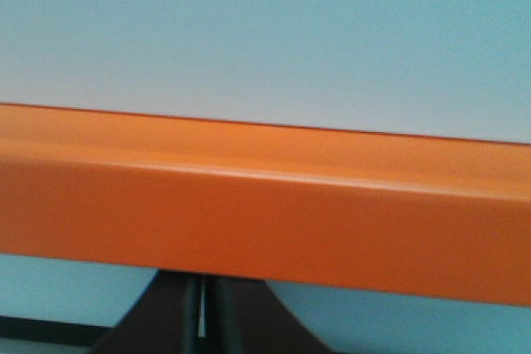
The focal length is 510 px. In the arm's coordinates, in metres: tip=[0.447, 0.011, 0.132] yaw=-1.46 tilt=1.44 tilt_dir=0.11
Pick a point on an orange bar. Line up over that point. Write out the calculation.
Orange bar: at (408, 215)
Spot straight below the gripper: (207, 272)
Gap right in the picture: about 0.033 m
Gap up in the picture: about -0.021 m (measured parallel to the ground, though from here the point appears above the landing spot)
Picture right, in the arm's axes = (cos(yaw), sin(yaw)) = (cos(-1.46), sin(-1.46)) = (0.111, -0.994)
Picture up, in the arm's axes = (-sin(yaw), cos(yaw)) = (0.994, 0.111)
Move = gap right * picture right + gap up * picture up = 0.033 * (0.111, -0.994) + (-0.021) * (0.994, 0.111) = (-0.017, -0.035) m
Goal = tip + move = (0.447, 0.011) + (-0.017, -0.035) = (0.430, -0.024) m
Length of the move = sqrt((-0.017)^2 + (-0.035)^2) = 0.039 m
Lined up already (within 0.02 m)? 0.039 >= 0.02, so no
